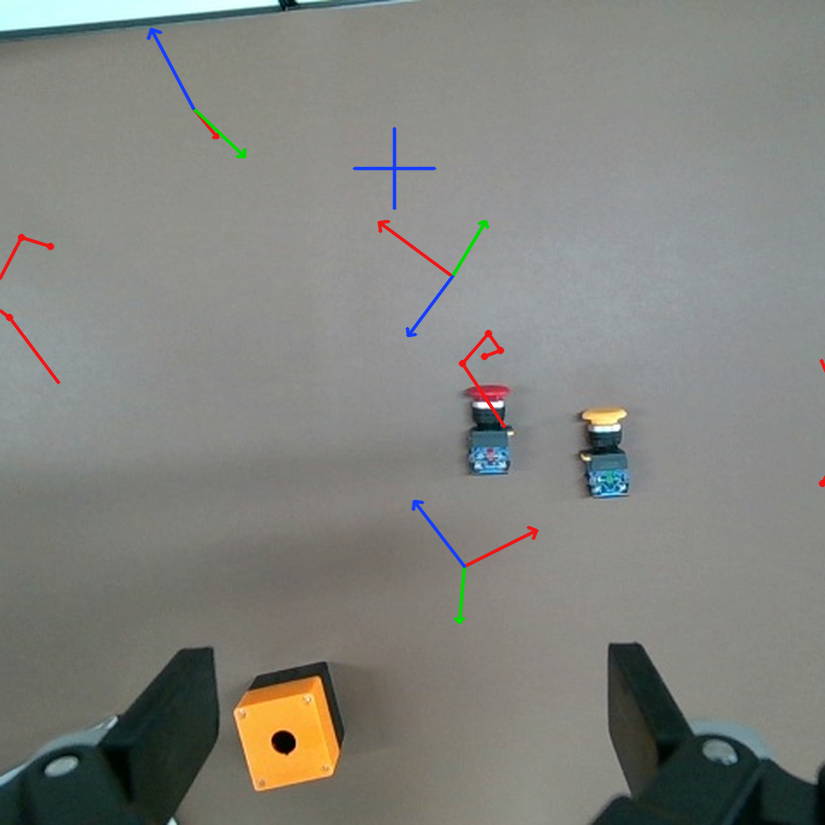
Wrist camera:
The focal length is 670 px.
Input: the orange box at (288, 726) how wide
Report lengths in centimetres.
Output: 8.7 centimeters.
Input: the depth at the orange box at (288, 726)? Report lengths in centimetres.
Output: 57.3 centimeters.
